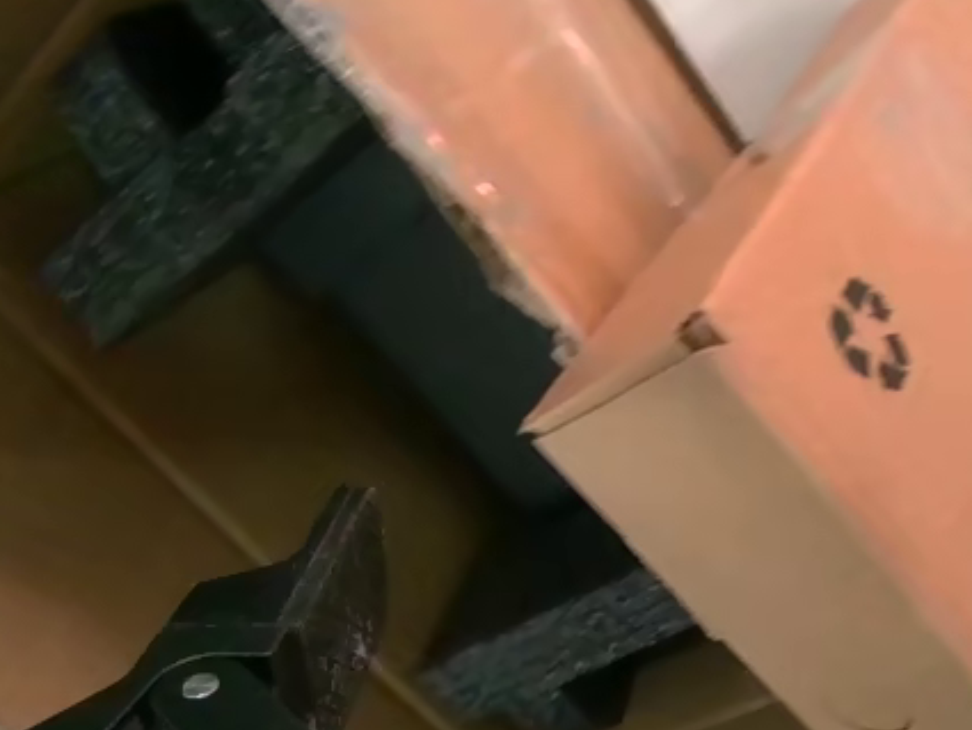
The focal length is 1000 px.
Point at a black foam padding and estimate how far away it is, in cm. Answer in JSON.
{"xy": [222, 156], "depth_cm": 36.4}
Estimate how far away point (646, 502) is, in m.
0.191
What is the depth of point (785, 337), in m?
0.178
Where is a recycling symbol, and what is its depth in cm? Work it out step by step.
Pixel: (867, 335)
Endpoints: (846, 284), (887, 389)
Size in the image = √((887 − 846)² + (389 − 284)²) = 113 px
Actual size ≈ 2.2 cm
Distance = focal length × actual size ÷ size in the image = 1000 × 2.2 ÷ 113 = 19.5 cm
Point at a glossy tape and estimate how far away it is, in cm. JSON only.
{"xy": [499, 62], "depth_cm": 23.8}
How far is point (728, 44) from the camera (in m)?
0.349
